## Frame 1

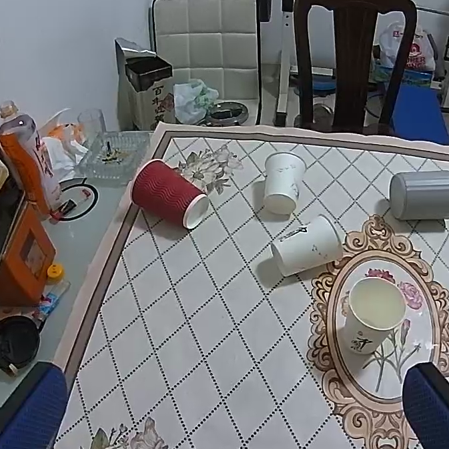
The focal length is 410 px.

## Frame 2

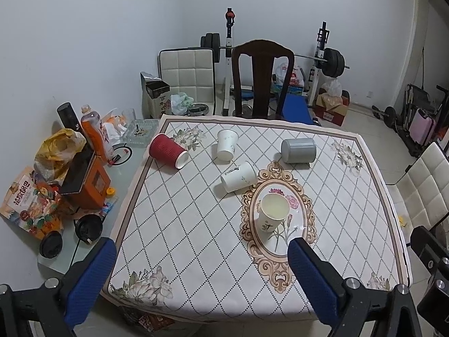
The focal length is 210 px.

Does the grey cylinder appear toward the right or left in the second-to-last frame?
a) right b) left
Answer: a)
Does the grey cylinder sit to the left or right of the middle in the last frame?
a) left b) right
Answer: b)
